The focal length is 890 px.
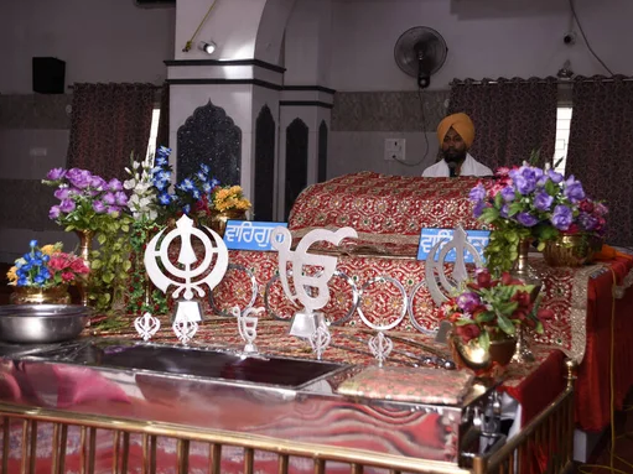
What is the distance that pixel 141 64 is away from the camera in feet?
36.6

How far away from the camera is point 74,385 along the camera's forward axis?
2.99 metres

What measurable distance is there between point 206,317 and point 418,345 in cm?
123

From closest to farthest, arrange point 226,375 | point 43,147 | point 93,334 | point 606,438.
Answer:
point 226,375, point 93,334, point 606,438, point 43,147

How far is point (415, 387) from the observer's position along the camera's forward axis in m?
2.56

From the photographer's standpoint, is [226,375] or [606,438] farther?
[606,438]

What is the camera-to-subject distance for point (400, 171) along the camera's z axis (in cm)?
1013

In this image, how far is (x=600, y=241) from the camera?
4499 mm

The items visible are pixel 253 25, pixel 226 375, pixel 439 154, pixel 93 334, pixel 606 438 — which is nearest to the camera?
pixel 226 375

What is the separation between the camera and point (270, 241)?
4.62 metres

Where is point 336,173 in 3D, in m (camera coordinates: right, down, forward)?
(0.23, -0.74, 10.42)

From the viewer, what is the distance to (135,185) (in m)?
4.66

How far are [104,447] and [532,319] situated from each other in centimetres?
161

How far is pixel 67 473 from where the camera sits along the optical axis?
300cm

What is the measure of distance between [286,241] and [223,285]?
0.86 metres

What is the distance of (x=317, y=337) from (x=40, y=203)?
9.50m

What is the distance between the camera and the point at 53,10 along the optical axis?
1161cm

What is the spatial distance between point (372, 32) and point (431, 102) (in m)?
1.09

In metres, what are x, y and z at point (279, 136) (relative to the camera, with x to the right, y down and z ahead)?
(-0.42, -1.13, 9.97)

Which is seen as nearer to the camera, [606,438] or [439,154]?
[606,438]

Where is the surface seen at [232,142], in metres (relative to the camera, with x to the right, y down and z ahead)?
(-0.76, -0.85, 8.01)

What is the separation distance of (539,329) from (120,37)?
911 centimetres

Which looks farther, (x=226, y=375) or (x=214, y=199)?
(x=214, y=199)
